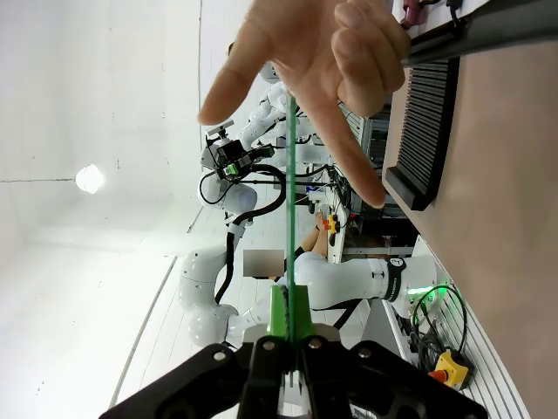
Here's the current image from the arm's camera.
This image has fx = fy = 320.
### Which one is closer up, pixel 187,263 or pixel 95,219? Answer in JSON.
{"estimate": "pixel 187,263"}

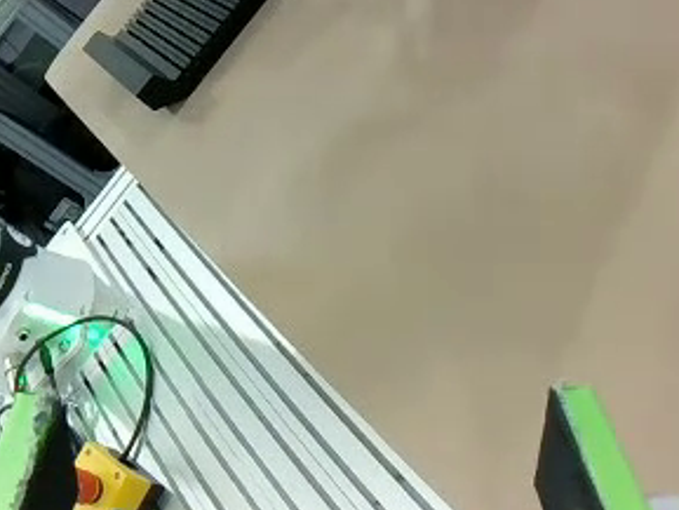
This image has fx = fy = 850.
### Which one is closer up, pixel 433,186 or the small yellow box located at 109,490? Answer in JSON.
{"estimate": "pixel 433,186"}

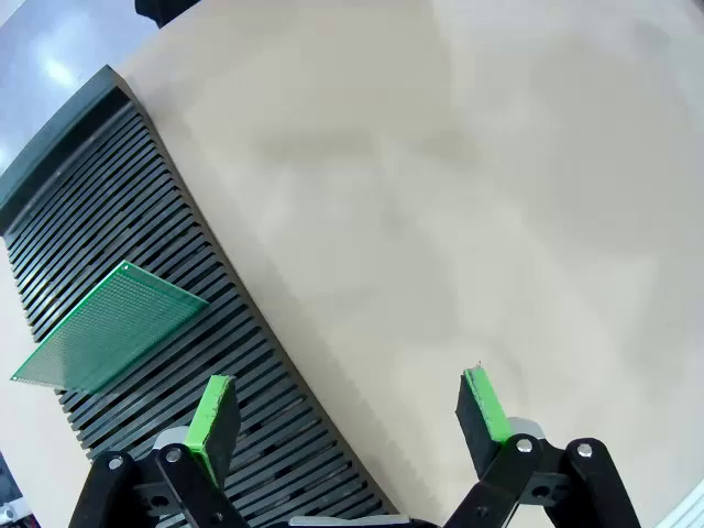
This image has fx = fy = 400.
### Which one is closer up, the PCB located at 111,325 or the black ribbed rack located at 131,198? Answer in JSON.
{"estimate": "PCB"}

